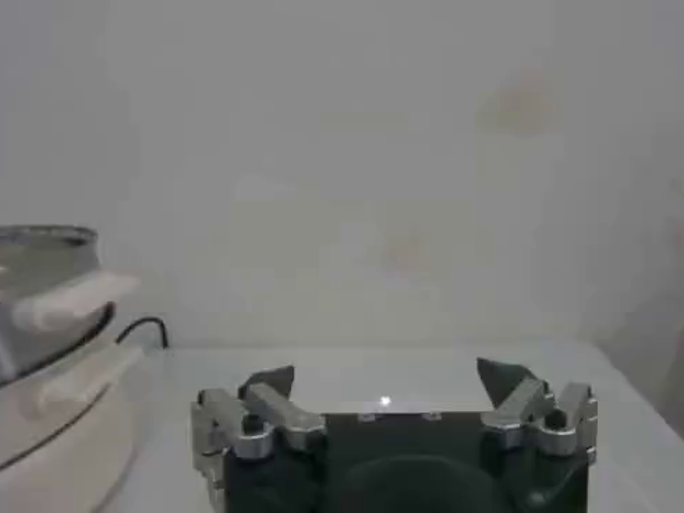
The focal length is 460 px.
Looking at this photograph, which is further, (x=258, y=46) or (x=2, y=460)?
(x=258, y=46)

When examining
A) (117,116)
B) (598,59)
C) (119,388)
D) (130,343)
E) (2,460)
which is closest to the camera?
(2,460)

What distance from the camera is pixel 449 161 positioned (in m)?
0.60

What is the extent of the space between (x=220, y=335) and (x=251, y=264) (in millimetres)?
125

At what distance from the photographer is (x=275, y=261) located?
66.0cm

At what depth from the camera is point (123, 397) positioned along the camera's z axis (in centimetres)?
44.5

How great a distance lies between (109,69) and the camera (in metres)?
0.61

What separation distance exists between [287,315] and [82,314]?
37.5cm

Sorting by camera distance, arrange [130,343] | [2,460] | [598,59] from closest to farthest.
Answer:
1. [2,460]
2. [598,59]
3. [130,343]

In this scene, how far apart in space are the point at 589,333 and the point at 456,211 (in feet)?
0.89

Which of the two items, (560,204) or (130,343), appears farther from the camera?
(130,343)

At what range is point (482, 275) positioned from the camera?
635 mm

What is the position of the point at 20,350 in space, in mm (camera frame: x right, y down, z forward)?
(-220, 65, 320)

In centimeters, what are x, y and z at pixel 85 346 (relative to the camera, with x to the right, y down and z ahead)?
(-20.1, 7.1, 36.5)

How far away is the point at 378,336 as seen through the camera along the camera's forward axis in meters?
0.67

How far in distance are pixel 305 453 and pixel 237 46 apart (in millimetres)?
580

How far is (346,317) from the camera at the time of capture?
671 mm

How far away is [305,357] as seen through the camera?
64.1cm

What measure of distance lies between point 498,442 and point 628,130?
595 mm

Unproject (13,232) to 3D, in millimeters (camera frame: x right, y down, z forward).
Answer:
(-347, -26, 495)

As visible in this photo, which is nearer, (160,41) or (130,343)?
(160,41)

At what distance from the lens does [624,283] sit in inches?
24.28

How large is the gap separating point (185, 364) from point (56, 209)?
0.29 metres
